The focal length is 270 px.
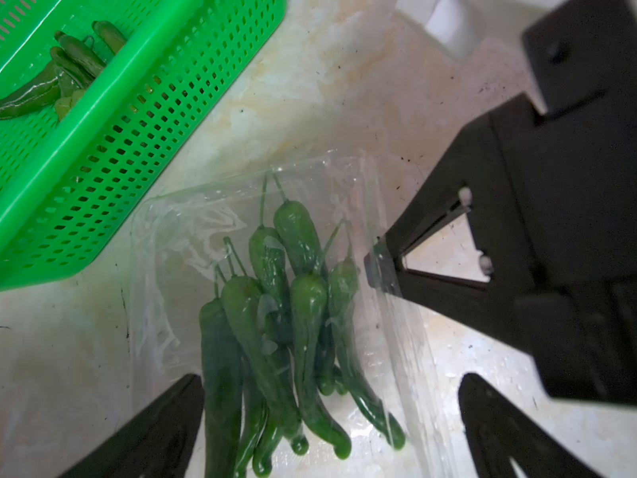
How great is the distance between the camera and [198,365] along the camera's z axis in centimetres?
20.7

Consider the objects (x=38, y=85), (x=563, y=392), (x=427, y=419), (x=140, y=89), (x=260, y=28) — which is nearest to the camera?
(x=563, y=392)

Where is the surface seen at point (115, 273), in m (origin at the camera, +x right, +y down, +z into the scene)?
(-0.166, 0.026, 0.227)

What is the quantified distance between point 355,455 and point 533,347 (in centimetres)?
16.6

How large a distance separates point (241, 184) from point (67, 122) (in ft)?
0.35

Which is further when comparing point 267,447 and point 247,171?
point 247,171

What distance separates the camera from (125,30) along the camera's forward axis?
260 mm

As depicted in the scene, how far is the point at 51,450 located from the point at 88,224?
167 mm

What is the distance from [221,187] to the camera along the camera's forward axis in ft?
0.74

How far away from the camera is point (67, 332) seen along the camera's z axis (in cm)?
22.5

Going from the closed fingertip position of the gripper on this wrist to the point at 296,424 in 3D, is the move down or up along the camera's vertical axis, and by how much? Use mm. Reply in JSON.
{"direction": "down", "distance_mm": 39}

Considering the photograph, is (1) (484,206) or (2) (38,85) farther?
(2) (38,85)

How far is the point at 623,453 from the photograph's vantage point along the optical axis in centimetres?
16.3

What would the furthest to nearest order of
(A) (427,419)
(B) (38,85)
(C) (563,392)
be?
(B) (38,85) → (A) (427,419) → (C) (563,392)

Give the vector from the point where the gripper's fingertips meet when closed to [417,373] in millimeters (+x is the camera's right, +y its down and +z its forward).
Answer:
(66, 39, 91)

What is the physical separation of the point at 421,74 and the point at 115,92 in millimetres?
211

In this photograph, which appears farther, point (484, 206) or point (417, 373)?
point (417, 373)

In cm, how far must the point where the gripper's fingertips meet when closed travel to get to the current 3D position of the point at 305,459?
13.2

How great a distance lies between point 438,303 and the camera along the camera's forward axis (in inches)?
4.15

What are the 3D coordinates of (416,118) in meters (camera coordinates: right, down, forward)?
(0.079, -0.090, 0.212)

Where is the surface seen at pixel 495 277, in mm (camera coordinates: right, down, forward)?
(54, 11, 79)

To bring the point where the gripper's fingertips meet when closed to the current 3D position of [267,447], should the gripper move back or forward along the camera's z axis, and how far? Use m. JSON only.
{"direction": "forward", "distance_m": 0.044}

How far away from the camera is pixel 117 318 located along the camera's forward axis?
0.22 metres

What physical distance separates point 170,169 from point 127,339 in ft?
0.44

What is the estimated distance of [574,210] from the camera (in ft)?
0.18

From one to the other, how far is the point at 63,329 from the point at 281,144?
22.7 cm

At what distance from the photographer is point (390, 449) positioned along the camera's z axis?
182 mm
